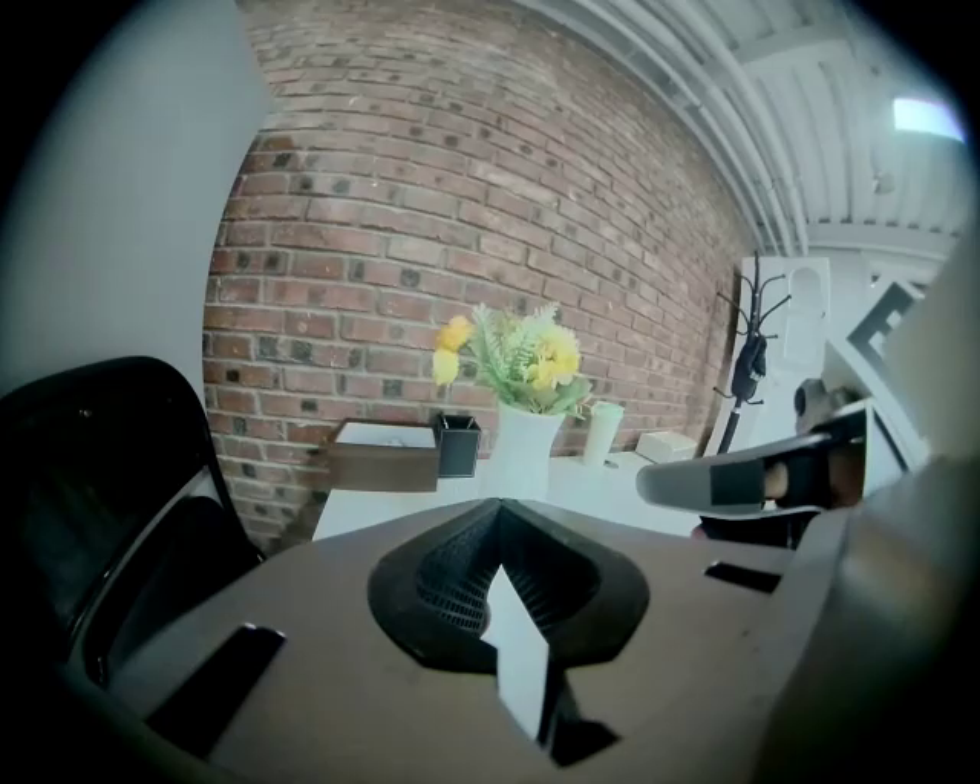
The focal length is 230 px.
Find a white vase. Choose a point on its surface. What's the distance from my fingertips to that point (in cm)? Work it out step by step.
Where the fingertips would meet: at (508, 496), depth ~ 11.0 cm
White vase: at (515, 472), depth ~ 25.5 cm
Forward = object depth - fingertip depth = 25.5 - 11.0 = 14.5 cm
Right of the fingertips ~ 1.8 cm
Down from the fingertips ~ 4.1 cm
Total distance = sqrt(forward**2 + right**2 + down**2) = sqrt(14.5**2 + 1.8**2 + 4.1**2) = 15.2 cm
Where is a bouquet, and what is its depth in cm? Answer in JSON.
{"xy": [525, 357], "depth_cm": 22.0}
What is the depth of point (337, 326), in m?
0.402
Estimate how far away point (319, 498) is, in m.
0.461
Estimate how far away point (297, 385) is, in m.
0.396
